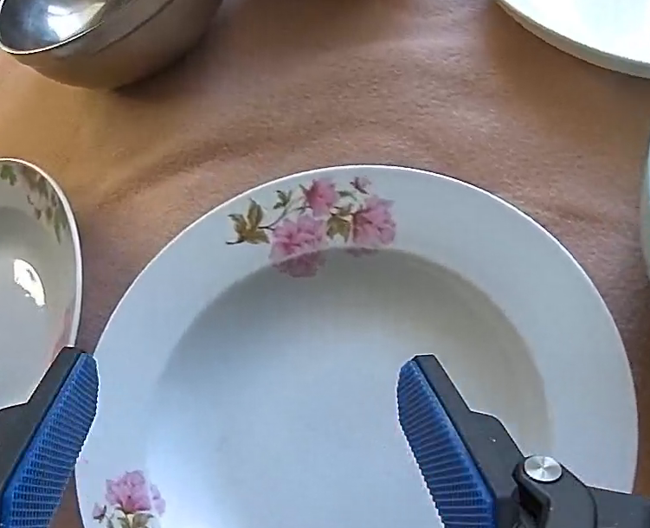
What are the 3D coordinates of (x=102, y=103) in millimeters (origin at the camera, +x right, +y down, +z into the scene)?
(-128, -94, 283)

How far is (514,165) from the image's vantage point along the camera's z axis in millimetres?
208

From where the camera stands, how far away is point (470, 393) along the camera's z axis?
177mm

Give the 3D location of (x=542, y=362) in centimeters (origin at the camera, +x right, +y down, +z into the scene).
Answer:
(7.1, 3.2, 16.1)

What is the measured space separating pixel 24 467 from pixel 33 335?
19.2 cm

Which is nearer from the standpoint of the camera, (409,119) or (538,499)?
(538,499)

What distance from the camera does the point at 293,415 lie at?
0.631ft

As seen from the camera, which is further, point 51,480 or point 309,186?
point 309,186

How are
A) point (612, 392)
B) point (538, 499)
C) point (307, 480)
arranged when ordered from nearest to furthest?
point (538, 499) < point (612, 392) < point (307, 480)

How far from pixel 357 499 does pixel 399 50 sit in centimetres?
19.5

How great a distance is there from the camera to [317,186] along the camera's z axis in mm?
198

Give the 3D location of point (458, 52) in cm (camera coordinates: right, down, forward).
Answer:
(6.5, -9.7, 23.1)

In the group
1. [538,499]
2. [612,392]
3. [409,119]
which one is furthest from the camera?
[409,119]

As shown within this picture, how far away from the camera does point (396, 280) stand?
19.1 cm

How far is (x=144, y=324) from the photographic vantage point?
0.200m

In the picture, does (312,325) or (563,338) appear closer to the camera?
(563,338)

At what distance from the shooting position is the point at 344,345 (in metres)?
0.196

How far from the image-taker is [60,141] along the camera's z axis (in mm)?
284

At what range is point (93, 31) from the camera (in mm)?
206

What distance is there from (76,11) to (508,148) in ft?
0.819

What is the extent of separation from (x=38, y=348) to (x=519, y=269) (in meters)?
0.216

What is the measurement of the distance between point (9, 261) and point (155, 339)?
127 millimetres

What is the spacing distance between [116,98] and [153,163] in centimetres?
6.1
